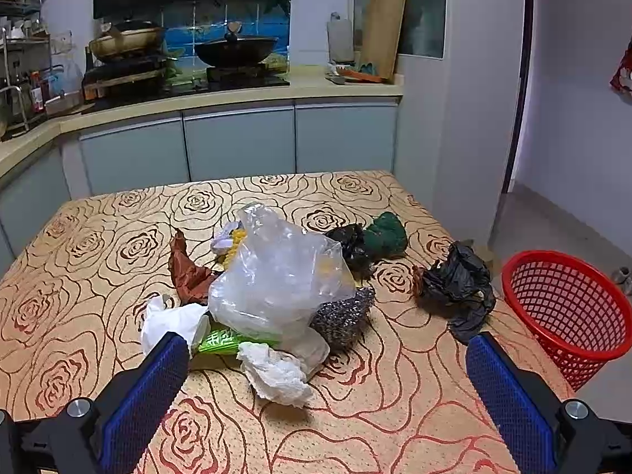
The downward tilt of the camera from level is 31 deg.
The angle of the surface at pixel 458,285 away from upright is 65 deg.
